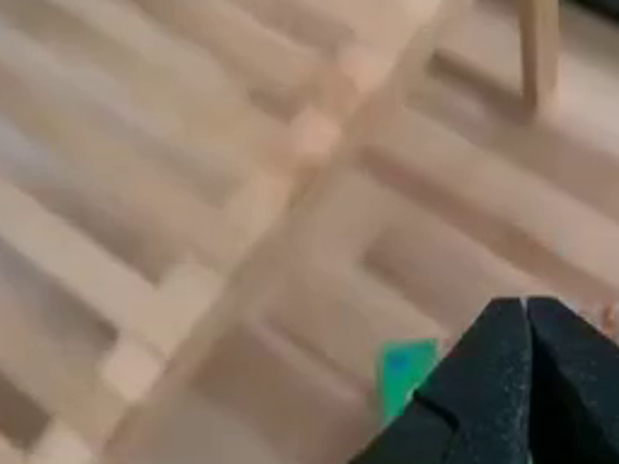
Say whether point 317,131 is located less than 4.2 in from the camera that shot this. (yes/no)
no

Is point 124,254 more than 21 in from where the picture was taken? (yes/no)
no

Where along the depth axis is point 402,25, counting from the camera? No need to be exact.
9 in

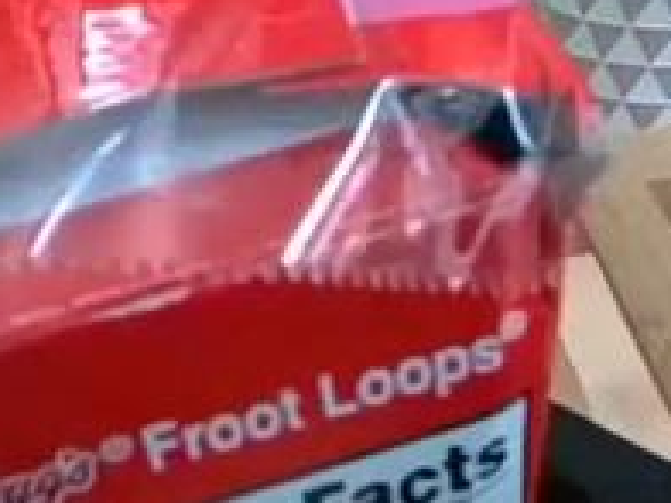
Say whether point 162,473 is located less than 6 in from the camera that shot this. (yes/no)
yes

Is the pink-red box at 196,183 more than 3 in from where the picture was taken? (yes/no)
no

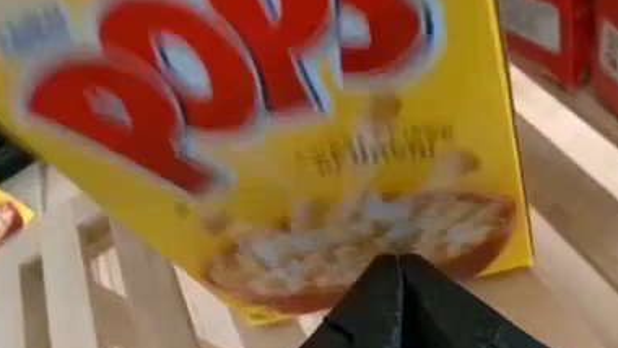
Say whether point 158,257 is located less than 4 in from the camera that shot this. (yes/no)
no

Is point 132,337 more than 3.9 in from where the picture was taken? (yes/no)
yes

